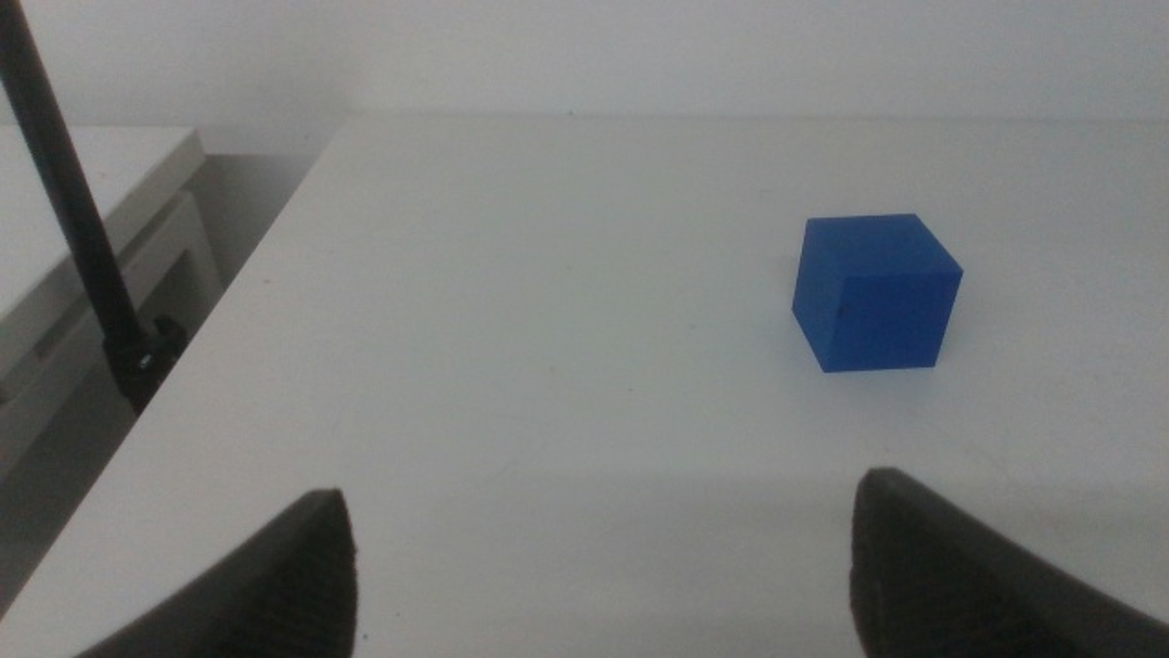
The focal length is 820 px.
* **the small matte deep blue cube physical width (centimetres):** 7.2
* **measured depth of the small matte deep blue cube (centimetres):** 34.2
